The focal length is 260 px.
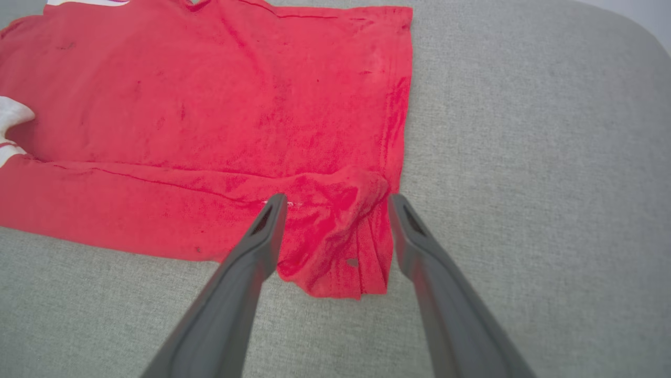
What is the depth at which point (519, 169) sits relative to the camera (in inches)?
7.20

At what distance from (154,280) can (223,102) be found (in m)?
0.141

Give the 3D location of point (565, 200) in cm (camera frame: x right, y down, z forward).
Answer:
(16.3, 1.1, 17.4)

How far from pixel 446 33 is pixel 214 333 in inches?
11.35

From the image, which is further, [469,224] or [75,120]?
[75,120]

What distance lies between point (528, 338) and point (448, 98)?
0.572 ft

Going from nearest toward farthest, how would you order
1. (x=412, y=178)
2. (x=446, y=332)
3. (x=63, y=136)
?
(x=446, y=332)
(x=412, y=178)
(x=63, y=136)

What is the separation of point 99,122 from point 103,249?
0.110 metres

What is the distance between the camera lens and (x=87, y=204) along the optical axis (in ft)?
0.584

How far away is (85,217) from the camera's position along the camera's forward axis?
0.578 feet

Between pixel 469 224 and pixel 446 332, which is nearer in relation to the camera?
pixel 446 332

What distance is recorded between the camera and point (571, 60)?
225 millimetres

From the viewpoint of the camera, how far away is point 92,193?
0.179m

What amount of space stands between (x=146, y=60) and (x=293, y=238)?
0.749ft

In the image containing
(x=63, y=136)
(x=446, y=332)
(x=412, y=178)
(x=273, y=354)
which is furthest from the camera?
(x=63, y=136)

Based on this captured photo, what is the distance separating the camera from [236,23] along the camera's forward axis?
0.242 meters

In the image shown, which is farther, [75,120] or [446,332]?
[75,120]

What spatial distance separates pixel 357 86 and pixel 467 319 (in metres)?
0.190

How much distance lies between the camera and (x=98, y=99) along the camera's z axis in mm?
218

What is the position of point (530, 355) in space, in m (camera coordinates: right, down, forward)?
(0.117, 0.101, 0.145)

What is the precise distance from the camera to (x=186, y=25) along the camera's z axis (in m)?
0.254

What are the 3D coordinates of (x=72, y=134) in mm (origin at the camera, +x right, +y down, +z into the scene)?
(-221, -43, 206)

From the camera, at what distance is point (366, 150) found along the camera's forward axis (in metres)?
0.187
